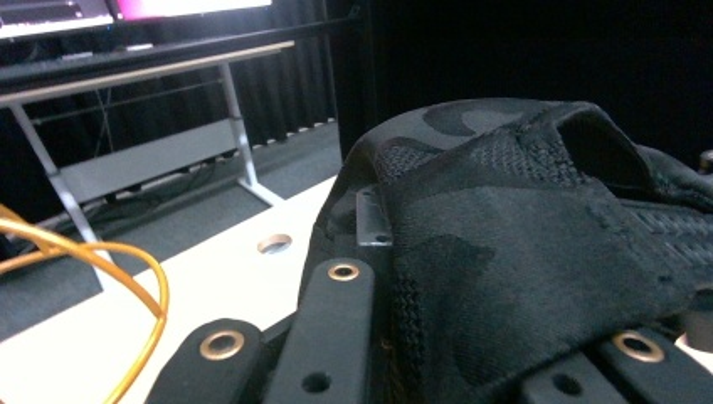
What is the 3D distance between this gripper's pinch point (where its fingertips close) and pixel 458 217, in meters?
0.039

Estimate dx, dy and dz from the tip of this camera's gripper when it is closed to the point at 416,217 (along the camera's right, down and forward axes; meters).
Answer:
(0.004, -0.004, -0.031)

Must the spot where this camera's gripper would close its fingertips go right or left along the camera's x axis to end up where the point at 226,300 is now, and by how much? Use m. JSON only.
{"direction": "left", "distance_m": 0.161}

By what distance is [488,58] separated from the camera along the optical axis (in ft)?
3.572

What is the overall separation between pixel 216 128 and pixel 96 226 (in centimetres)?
76.1

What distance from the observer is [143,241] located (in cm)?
163.4

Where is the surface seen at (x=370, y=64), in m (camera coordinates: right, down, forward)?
(0.052, -0.512, 1.356)

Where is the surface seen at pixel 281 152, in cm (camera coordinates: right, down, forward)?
(-49.2, -32.8, 239.5)

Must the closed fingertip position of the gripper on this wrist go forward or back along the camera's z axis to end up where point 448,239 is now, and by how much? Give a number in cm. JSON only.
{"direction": "back", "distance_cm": 3.8}

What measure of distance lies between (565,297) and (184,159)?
183.8 centimetres

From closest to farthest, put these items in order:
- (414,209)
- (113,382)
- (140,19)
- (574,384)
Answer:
(574,384) → (414,209) → (113,382) → (140,19)

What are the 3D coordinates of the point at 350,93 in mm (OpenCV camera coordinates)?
(-25, -450, 1509)

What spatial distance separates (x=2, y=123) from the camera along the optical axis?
4.940ft

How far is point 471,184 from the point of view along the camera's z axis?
8.0 cm

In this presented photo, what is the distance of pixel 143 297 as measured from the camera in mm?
152

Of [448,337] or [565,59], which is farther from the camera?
[565,59]

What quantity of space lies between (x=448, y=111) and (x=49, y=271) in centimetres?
191.4

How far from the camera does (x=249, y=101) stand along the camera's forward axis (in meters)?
2.248

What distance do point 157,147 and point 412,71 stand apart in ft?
3.722

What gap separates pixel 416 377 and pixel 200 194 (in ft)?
6.869

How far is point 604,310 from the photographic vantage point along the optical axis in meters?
0.060

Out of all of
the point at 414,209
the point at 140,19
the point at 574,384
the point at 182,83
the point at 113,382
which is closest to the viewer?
the point at 574,384

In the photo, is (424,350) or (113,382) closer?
(424,350)

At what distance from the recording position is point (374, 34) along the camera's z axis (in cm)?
129.1

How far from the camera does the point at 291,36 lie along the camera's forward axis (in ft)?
3.920

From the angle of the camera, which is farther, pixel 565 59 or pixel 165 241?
pixel 165 241

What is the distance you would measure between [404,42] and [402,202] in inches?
52.95
